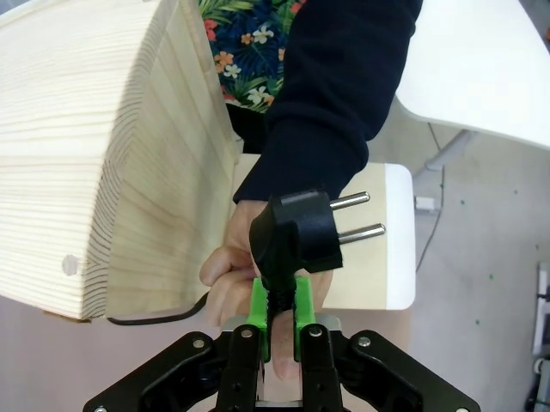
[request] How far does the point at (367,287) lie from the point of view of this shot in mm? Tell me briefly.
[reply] 374 millimeters.
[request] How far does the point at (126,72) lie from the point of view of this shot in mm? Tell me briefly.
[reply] 118 millimeters.
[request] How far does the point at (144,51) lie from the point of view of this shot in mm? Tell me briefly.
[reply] 126 millimeters.
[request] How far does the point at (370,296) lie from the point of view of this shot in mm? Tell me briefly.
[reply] 371 millimeters.
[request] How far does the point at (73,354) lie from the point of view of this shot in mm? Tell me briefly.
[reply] 397 millimeters.
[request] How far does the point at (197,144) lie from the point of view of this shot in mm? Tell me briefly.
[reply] 237 millimeters.
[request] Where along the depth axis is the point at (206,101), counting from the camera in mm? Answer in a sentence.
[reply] The depth is 248 millimeters.
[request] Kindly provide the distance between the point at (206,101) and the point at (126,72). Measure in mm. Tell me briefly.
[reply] About 134 millimeters, straight-line.
